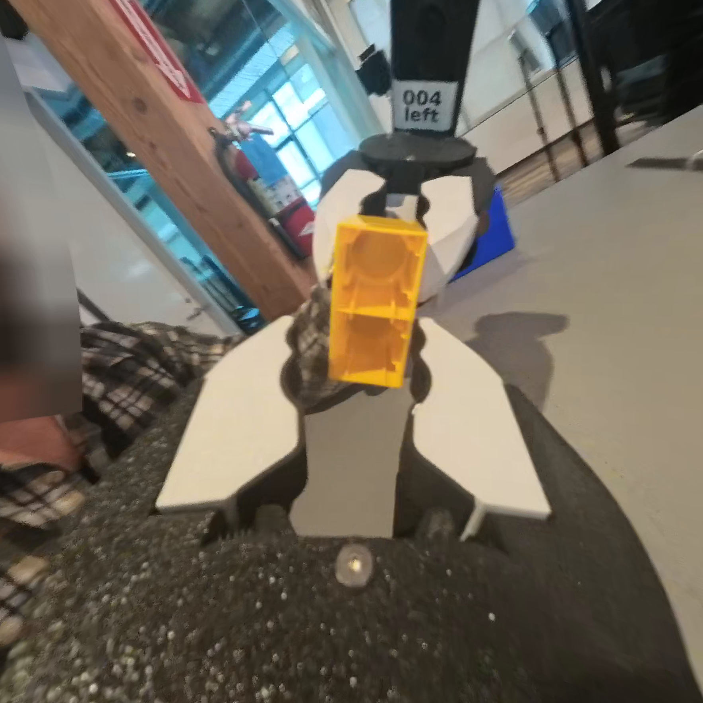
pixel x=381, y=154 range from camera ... 19 cm
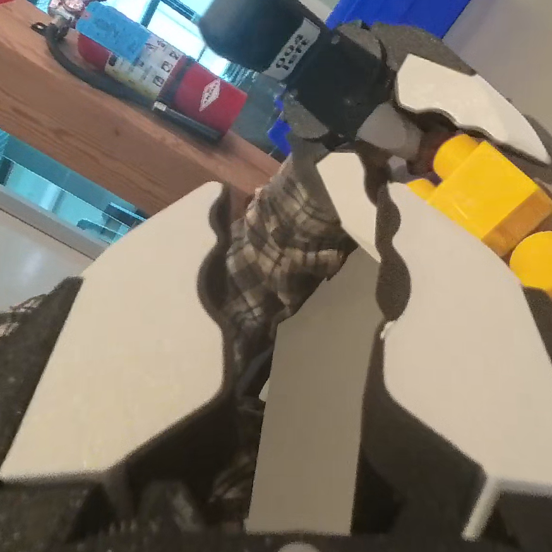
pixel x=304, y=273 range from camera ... 47 cm
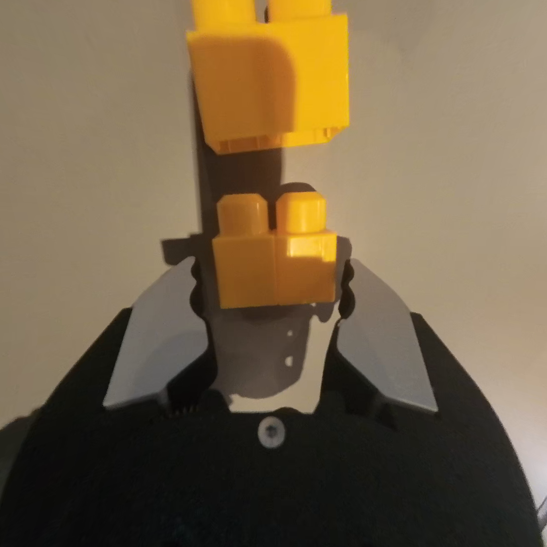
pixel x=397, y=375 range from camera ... 7 cm
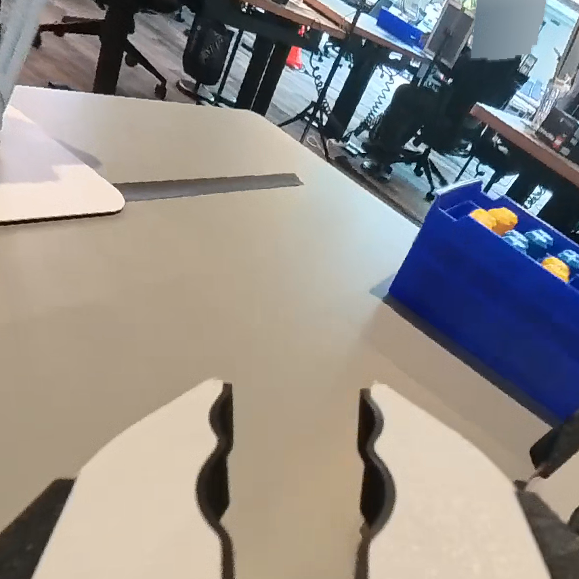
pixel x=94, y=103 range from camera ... 61 cm
